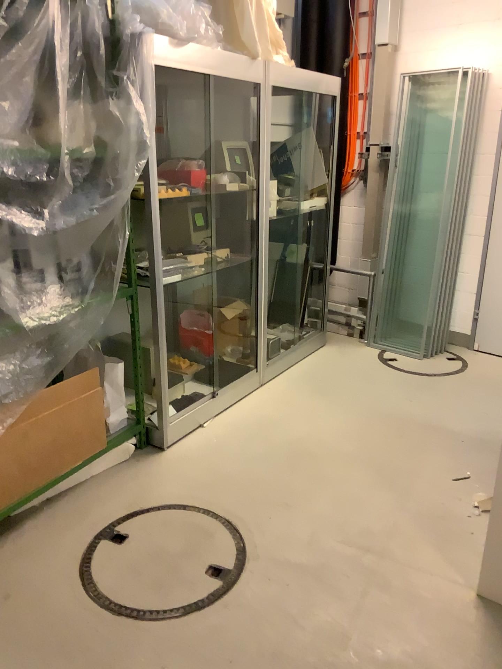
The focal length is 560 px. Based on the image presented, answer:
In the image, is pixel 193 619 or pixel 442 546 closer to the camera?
pixel 193 619

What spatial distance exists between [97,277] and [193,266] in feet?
2.36

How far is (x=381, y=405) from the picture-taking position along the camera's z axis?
137 inches

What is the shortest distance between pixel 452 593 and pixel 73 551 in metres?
1.46

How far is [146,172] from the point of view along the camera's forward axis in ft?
8.63

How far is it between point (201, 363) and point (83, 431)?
1206 millimetres

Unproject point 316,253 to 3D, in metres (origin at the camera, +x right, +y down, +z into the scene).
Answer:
(0.56, -0.62, 4.65)

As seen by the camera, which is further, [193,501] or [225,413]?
[225,413]

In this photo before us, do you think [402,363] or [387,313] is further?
[387,313]

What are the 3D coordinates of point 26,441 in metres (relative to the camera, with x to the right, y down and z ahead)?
(-0.93, 0.48, 2.32)

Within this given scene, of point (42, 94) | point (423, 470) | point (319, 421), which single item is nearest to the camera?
point (42, 94)

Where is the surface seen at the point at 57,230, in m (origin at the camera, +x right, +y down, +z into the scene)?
(-0.75, -0.38, 2.16)

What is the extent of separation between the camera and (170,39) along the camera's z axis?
259cm

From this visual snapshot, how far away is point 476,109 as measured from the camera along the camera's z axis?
13.0ft

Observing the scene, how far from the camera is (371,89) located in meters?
4.51

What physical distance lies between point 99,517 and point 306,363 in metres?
2.12

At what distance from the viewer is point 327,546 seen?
2254mm

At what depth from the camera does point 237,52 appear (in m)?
3.12

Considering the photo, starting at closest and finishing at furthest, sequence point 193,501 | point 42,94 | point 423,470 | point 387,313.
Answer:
point 42,94 < point 193,501 < point 423,470 < point 387,313

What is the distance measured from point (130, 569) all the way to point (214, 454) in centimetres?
90

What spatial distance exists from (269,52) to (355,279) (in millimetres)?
2077

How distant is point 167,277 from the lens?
297cm

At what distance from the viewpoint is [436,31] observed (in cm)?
409
